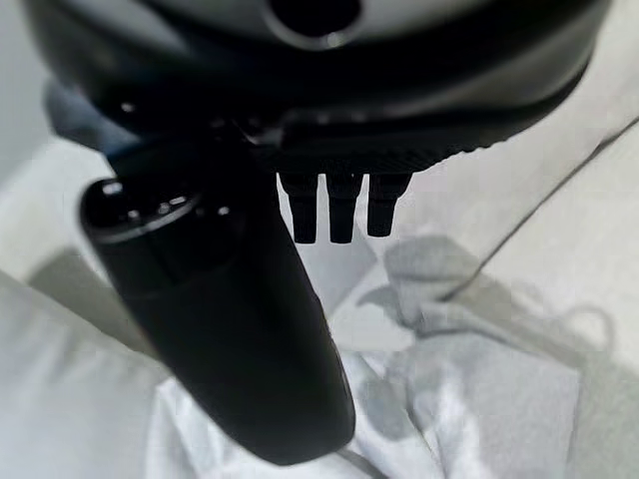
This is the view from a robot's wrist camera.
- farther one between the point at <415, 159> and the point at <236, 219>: the point at <415, 159>
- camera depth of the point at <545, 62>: 7.2 centimeters
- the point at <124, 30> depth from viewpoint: 4.7 centimeters
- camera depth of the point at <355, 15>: 4.6 centimeters
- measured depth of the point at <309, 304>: 7.4 centimeters
